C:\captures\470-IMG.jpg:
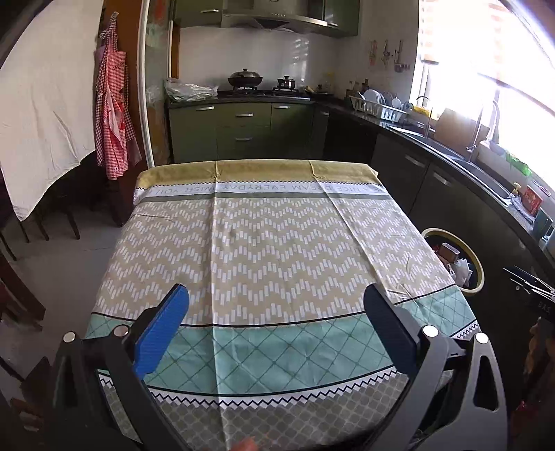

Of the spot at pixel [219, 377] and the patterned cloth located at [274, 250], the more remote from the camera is the patterned cloth located at [274, 250].
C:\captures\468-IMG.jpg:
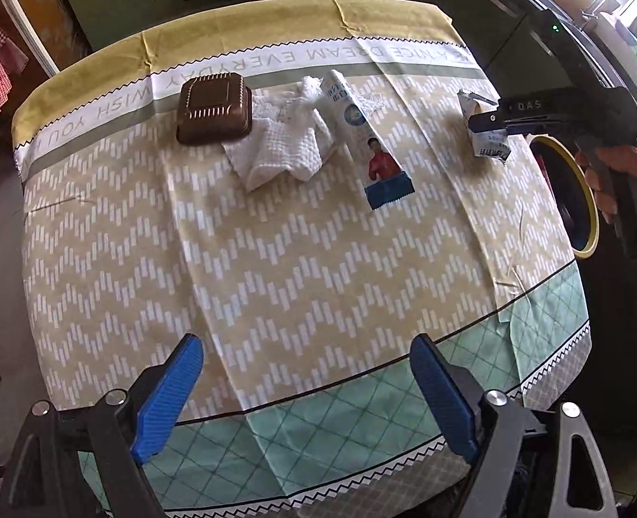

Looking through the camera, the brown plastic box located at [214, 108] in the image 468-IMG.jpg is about 0.206 metres away.
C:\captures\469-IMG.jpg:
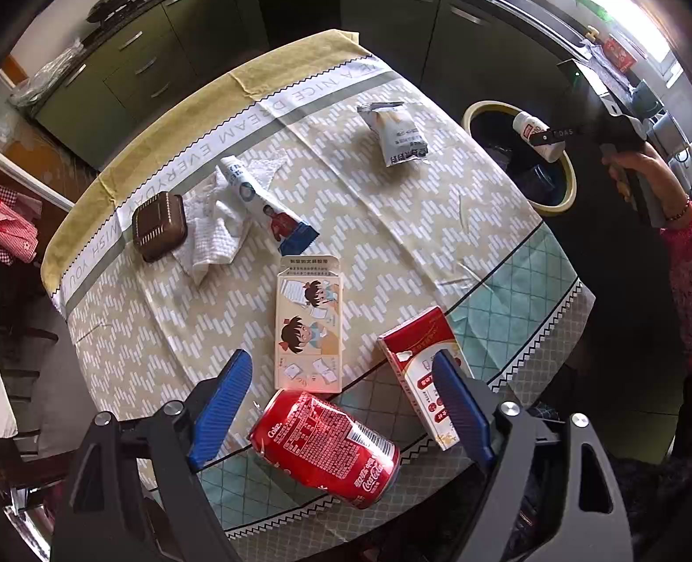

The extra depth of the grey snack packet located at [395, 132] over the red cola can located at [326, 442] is 0.072 metres.
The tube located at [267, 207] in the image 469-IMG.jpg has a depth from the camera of 0.225 metres.
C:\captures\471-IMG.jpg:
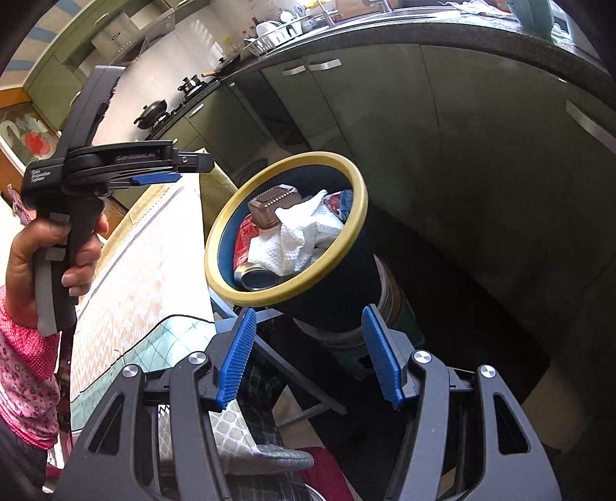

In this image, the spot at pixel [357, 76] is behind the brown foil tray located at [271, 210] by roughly 0.136 metres.
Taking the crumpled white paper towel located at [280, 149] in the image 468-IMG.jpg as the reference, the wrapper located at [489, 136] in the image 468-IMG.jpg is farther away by 0.035 metres.
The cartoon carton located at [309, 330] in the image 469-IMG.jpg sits 0.219 metres from the camera.
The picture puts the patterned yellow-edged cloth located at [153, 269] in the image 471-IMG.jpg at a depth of 0.281 metres.
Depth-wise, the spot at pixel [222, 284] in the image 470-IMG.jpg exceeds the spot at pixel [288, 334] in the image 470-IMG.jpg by 0.046 metres.
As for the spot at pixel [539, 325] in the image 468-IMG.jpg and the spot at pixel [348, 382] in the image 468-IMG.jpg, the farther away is the spot at pixel [539, 325] in the image 468-IMG.jpg.
